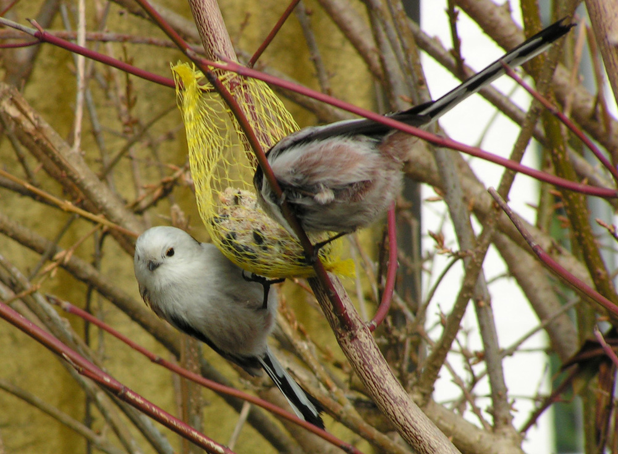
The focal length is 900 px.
The estimated length of the long-tailed tit at 364,155 is 12.7 centimetres.
The camera is separated from the long-tailed tit at 364,155 by 32.8 centimetres.
